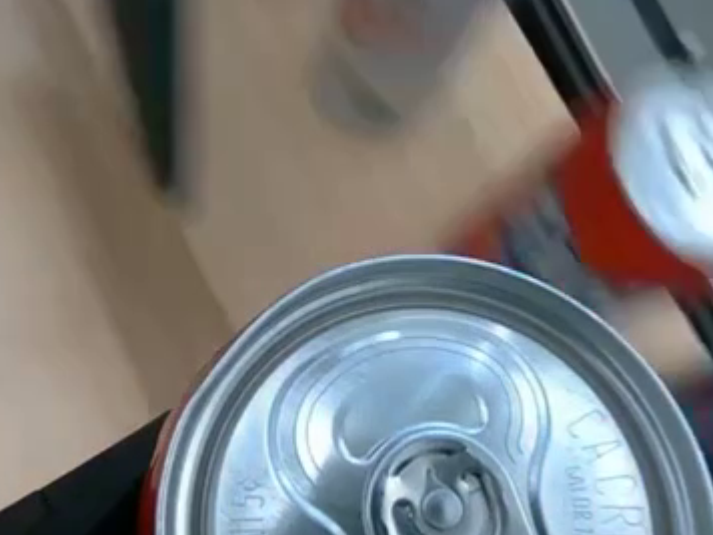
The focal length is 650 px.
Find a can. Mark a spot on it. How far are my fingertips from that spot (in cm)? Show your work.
Where the fingertips would meet: at (402, 433), depth ≈ 10.9 cm
Can: at (431, 509), depth ≈ 6.3 cm
Ahead = object depth - fingertip depth = 6.3 - 10.9 = -4.6 cm
Right of the fingertips ≈ -0.2 cm
Down from the fingertips ≈ 0.0 cm
Total distance = √(ahead² + right² + down²) = √((-4.6)² + (-0.2)² + 0.0²) = 4.6 cm
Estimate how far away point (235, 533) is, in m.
0.062
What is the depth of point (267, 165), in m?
0.286
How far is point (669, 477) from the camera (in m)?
0.066
